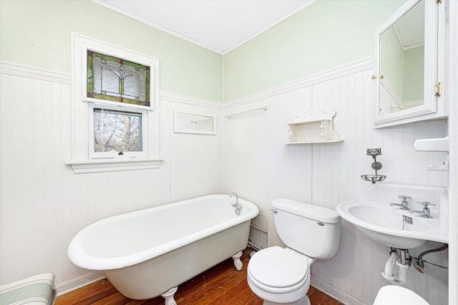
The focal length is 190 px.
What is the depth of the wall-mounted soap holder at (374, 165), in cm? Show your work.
Edge pixels: (373, 147), (373, 183)
Physical size ~ 25.5 cm
Size in the image = 183 - 147 = 36 px
Distance = focal length * physical size / size in the image = 190 * 25.5 / 36 = 134.6 cm
